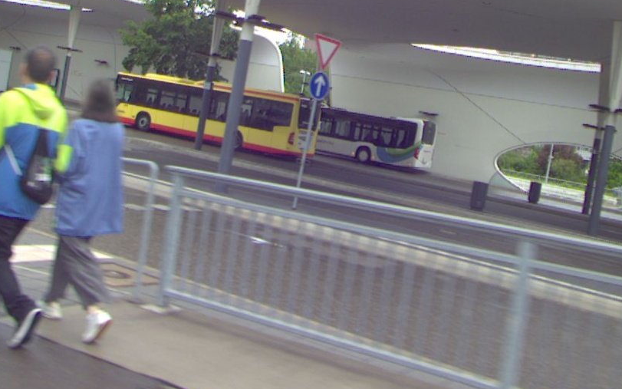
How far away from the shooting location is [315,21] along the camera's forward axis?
3523 centimetres

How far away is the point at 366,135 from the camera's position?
148ft

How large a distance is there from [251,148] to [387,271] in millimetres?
25507

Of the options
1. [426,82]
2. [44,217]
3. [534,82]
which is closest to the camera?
[44,217]

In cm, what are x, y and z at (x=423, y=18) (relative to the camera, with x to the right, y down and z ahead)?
(440, -664, 2926)

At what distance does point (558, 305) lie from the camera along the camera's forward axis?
11.8m

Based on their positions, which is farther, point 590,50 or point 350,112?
point 350,112

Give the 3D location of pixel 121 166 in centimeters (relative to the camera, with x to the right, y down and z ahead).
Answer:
(-119, -17, 473)

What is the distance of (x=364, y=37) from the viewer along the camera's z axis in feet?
125

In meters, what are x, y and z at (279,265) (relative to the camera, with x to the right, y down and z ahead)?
(-0.43, 0.93, 10.55)

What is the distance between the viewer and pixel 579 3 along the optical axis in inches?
880

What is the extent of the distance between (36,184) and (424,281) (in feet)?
26.2

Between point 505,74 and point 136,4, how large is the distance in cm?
2299

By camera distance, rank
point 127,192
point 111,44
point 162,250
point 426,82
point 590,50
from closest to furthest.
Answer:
1. point 127,192
2. point 162,250
3. point 590,50
4. point 426,82
5. point 111,44

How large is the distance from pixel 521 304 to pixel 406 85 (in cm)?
3876

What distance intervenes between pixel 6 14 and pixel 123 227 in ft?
228

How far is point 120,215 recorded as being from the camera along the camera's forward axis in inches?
189

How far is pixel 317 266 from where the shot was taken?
10984 millimetres

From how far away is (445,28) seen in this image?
30807 millimetres

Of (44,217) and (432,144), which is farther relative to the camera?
(432,144)

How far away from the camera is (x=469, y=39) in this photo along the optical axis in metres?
32.4

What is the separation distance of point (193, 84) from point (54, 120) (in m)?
36.4

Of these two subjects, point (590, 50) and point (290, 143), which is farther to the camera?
point (290, 143)
